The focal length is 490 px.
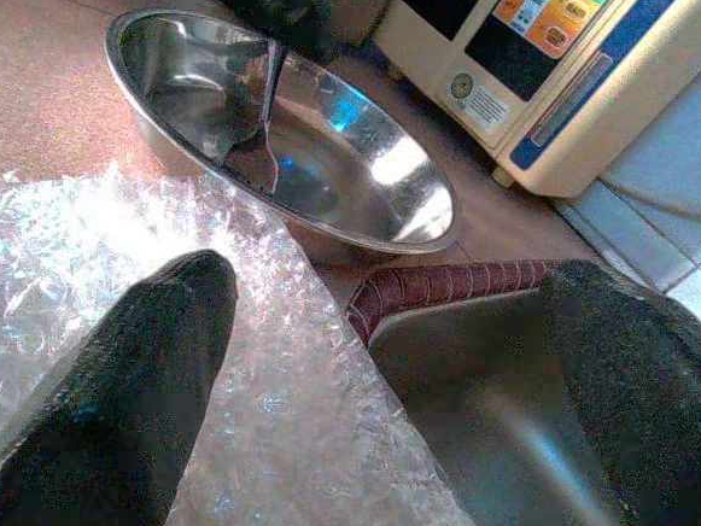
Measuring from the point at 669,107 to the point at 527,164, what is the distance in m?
0.181

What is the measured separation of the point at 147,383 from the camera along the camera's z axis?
66mm

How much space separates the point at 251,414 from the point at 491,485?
32.2cm

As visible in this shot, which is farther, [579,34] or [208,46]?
[579,34]

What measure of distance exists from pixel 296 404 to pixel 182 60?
193 mm

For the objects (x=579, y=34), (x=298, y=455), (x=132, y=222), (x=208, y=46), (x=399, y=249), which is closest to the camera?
(x=298, y=455)

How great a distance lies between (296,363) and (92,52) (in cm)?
19.5

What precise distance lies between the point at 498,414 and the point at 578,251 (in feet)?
0.482

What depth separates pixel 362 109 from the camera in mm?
280

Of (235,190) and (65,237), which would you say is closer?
(65,237)

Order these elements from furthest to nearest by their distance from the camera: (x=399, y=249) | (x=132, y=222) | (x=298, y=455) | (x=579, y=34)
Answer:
(x=579, y=34) → (x=399, y=249) → (x=132, y=222) → (x=298, y=455)

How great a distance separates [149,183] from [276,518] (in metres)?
0.089

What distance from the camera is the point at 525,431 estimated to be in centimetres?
39.6

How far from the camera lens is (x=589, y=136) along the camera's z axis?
1.093 ft

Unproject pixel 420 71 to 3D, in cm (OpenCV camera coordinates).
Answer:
(5.8, -16.1, 40.0)

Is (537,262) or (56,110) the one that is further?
(537,262)

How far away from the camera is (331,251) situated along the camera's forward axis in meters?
0.172

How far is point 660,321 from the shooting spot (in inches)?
2.80

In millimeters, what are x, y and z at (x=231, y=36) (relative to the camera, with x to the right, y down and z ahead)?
(-60, -113, 236)

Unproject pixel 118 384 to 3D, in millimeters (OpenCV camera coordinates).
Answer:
(-30, 15, 61)

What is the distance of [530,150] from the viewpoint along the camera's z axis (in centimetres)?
34.5

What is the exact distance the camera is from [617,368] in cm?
7.7

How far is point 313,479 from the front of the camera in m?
0.086
